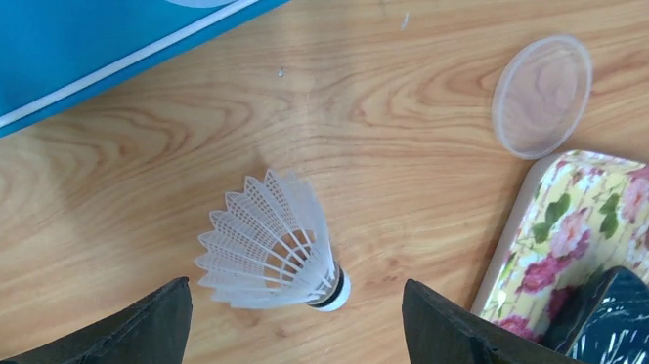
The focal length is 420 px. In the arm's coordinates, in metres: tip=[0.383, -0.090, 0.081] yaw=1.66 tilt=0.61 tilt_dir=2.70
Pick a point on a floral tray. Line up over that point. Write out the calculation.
Floral tray: at (592, 194)
Spot straight below the gripper: (252, 228)
Gap right in the picture ≈ 0.241 m
Gap up in the picture ≈ -0.003 m
Picture right, in the arm's axes = (cos(yaw), sin(yaw)) = (cos(1.66), sin(1.66)) = (-0.089, 0.996)
Picture up, in the arm's axes = (-sin(yaw), cos(yaw)) = (-0.996, -0.089)
Move = gap right · picture right + gap up · picture up = 0.241 · (-0.089, 0.996) + (-0.003) · (-0.996, -0.089) = (-0.018, 0.240) m
New position = tip + move = (0.383, -0.090) + (-0.018, 0.240) = (0.365, 0.150) m
Length of the move = √((-0.018)² + 0.240²) = 0.241 m
Lined up to begin with (within 0.02 m)? 0.241 ≥ 0.02, so no
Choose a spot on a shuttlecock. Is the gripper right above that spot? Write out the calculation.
Shuttlecock: at (270, 267)
Spot straight below the gripper: (252, 228)
Gap right in the picture ≈ 0.007 m
Gap up in the picture ≈ -0.020 m
Picture right, in the arm's axes = (cos(yaw), sin(yaw)) = (cos(1.66), sin(1.66)) = (-0.089, 0.996)
Picture up, in the arm's axes = (-sin(yaw), cos(yaw)) = (-0.996, -0.089)
Move = gap right · picture right + gap up · picture up = 0.007 · (-0.089, 0.996) + (-0.020) · (-0.996, -0.089) = (0.019, 0.009) m
New position = tip + move = (0.383, -0.090) + (0.019, 0.009) = (0.402, -0.081) m
Length of the move = √(0.019² + 0.009²) = 0.021 m
Lined up (within 0.02 m)? 0.021 ≥ 0.02, so no
